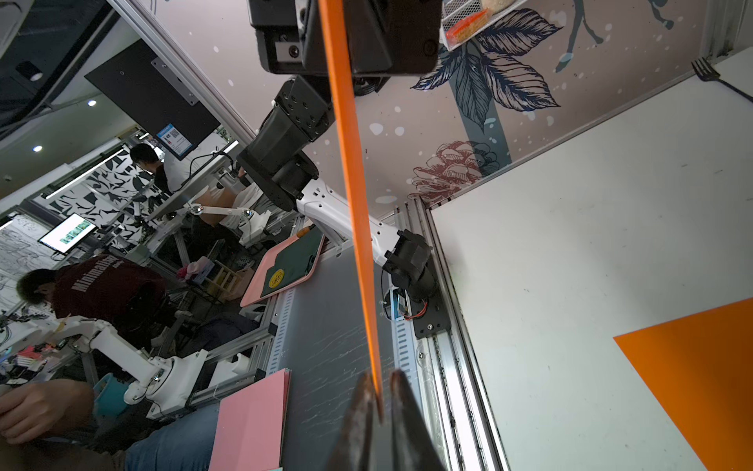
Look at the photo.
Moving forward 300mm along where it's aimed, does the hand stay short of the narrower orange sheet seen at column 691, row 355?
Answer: no
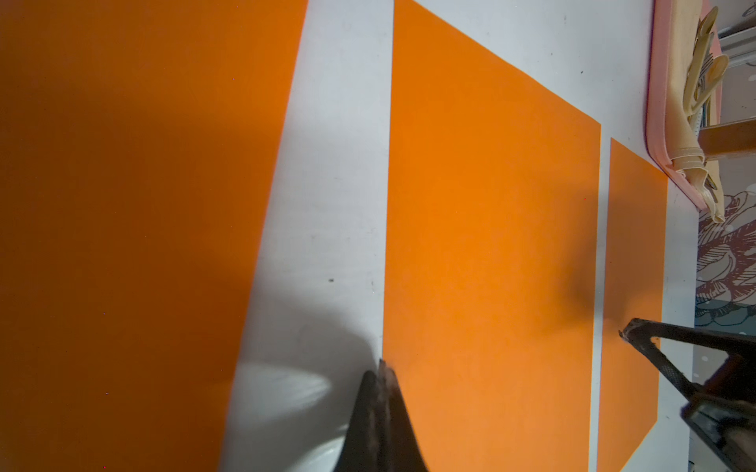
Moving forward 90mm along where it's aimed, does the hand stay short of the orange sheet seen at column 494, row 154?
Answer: no
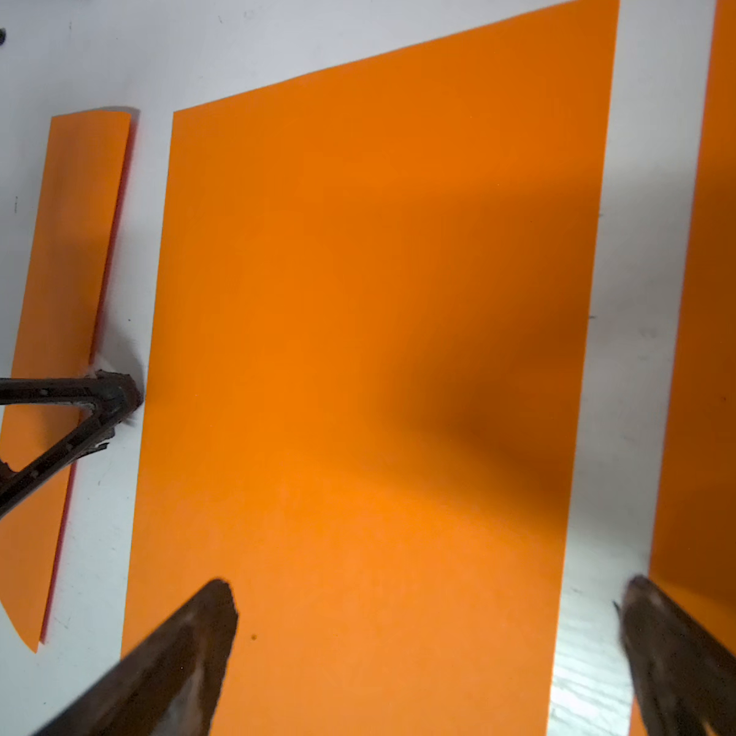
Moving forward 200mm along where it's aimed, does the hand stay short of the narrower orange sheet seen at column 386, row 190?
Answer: no
